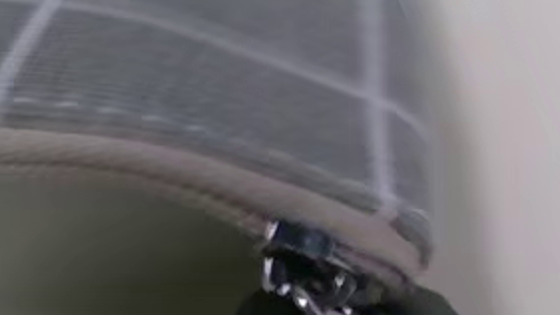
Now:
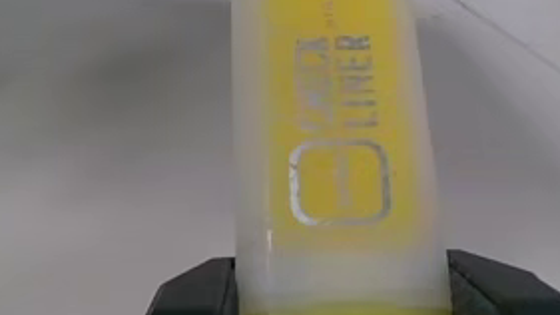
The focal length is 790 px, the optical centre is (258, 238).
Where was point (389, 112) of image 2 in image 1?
moved
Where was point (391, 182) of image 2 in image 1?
moved
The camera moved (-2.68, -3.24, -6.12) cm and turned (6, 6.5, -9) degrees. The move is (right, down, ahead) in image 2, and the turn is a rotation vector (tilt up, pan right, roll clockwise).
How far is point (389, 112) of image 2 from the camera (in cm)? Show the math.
Same point in image 1: it moved, so can't triangulate
Depth by eye ~ 9.9 cm
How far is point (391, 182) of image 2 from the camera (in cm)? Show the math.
Same point in image 1: it moved, so can't triangulate
Depth by eye ~ 9.4 cm
